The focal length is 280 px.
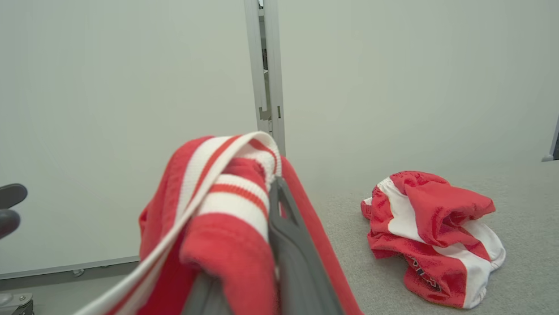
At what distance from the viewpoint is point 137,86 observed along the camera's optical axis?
702 mm

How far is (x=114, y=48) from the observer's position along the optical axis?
26.20 inches

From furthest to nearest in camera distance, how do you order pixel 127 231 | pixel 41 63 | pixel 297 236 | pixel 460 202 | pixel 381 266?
1. pixel 127 231
2. pixel 41 63
3. pixel 381 266
4. pixel 460 202
5. pixel 297 236

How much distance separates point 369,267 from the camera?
0.36m

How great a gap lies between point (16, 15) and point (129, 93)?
317mm

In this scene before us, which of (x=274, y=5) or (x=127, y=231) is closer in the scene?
(x=274, y=5)

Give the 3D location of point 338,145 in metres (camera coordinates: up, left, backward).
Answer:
(0.035, -0.174, -0.855)

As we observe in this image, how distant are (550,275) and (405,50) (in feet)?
2.13

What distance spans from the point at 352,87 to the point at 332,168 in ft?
0.81

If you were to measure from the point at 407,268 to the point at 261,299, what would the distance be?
33.8cm

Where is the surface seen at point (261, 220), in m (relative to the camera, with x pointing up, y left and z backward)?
(-0.019, 0.005, -0.082)

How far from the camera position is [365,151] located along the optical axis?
2.881ft

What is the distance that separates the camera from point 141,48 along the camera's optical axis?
679 millimetres

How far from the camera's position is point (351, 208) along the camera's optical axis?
497 millimetres

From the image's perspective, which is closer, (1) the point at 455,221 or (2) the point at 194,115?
(1) the point at 455,221

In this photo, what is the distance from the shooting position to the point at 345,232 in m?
0.44

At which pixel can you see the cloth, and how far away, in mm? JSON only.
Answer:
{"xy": [220, 241], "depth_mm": 70}

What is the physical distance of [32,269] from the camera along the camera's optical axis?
0.79 metres
